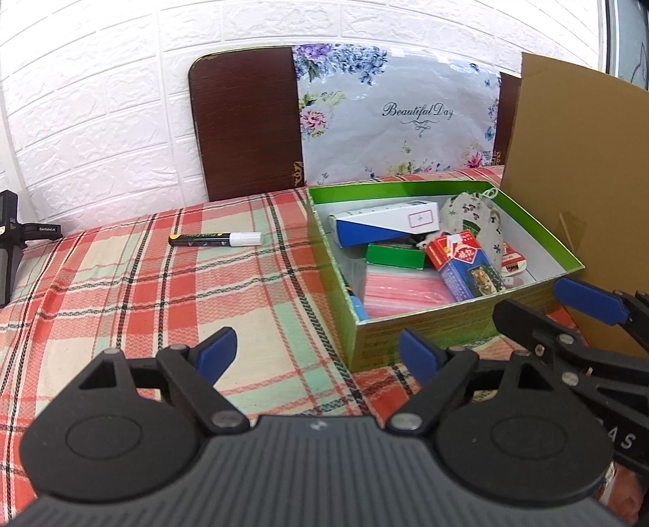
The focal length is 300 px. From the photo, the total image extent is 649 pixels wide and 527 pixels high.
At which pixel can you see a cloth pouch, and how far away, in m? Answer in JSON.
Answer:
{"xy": [475, 215], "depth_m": 0.310}

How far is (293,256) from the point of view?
1.165 ft

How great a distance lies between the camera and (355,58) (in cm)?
41.6

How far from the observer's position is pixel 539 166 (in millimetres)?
297

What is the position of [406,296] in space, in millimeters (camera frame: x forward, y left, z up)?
(258, -80, -31)

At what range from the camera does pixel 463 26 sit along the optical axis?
1.411 ft

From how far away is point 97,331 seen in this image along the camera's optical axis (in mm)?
260

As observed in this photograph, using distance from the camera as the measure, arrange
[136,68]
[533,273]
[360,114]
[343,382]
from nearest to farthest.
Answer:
[343,382] → [533,273] → [136,68] → [360,114]

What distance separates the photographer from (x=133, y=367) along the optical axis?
0.08 metres

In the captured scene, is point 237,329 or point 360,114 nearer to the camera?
point 237,329

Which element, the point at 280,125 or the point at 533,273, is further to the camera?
the point at 280,125

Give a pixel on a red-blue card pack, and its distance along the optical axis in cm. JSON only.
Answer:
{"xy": [467, 264], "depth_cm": 26.1}

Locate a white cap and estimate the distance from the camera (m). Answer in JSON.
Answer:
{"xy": [246, 239], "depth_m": 0.369}

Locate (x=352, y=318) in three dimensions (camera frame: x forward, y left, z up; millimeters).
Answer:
(203, -25, -39)

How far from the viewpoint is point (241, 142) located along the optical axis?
0.45 metres

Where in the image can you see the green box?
(426, 333)

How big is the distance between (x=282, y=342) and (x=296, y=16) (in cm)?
47.6

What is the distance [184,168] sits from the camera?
0.46 m

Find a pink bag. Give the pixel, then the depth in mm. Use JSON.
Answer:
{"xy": [402, 290], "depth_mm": 263}

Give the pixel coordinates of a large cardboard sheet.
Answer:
(576, 183)

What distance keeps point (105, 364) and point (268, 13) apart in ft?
1.65

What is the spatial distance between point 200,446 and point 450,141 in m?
0.66

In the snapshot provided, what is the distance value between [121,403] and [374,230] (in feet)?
0.93
